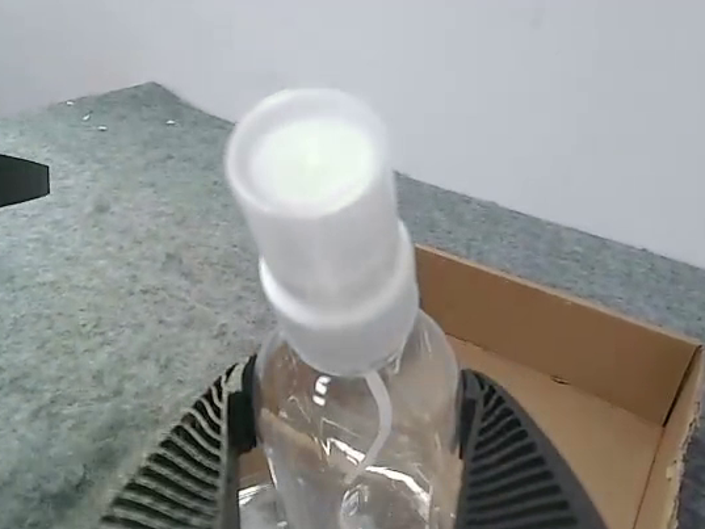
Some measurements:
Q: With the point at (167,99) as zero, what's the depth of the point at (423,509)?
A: -57.3 cm
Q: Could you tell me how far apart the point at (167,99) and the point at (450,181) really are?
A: 36.8 cm
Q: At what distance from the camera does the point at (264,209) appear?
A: 7.3 cm
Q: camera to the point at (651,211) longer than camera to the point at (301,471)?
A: yes
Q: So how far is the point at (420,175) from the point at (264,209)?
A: 48.1 cm
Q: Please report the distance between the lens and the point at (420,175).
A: 54.3 cm
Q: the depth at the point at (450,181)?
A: 52.4 cm
